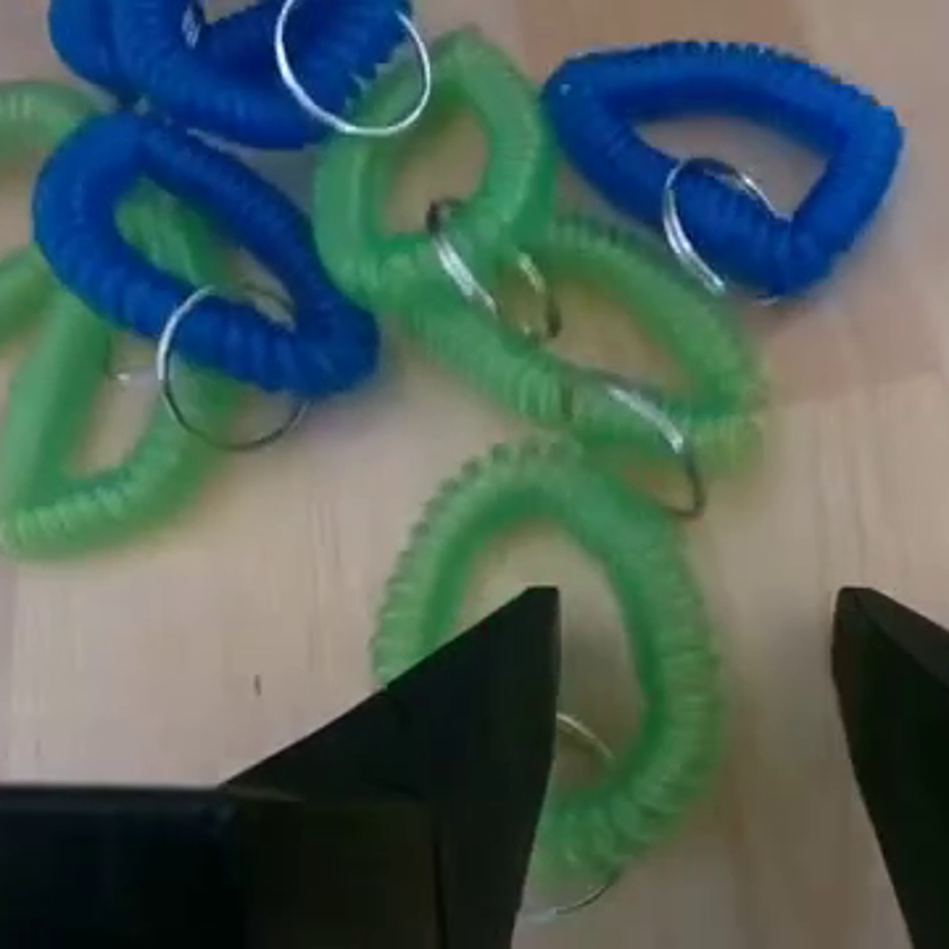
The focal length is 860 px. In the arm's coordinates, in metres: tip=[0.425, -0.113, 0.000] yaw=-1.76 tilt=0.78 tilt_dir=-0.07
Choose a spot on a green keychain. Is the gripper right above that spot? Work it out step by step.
Green keychain: pixel (676, 660)
Where the gripper would land: (684, 632)
Error right in the picture ≈ -0.001 m
Error up in the picture ≈ -0.005 m
Picture right, in the arm's axes = (cos(yaw), sin(yaw)) = (cos(-1.76), sin(-1.76)) = (-0.188, -0.982)
Picture up, in the arm's axes = (-sin(yaw), cos(yaw)) = (0.982, -0.188)
Move = error right × picture right + error up × picture up = -0.001 × (-0.188, -0.982) + (-0.005) × (0.982, -0.188) = (-0.005, 0.002) m
Target = tip + move = (0.425, -0.113) + (-0.005, 0.002) = (0.420, -0.111) m
Length of the move = √((-0.005)² + 0.002²) = 0.005 m
Lined up (within 0.02 m)? 0.005 < 0.02, so yes
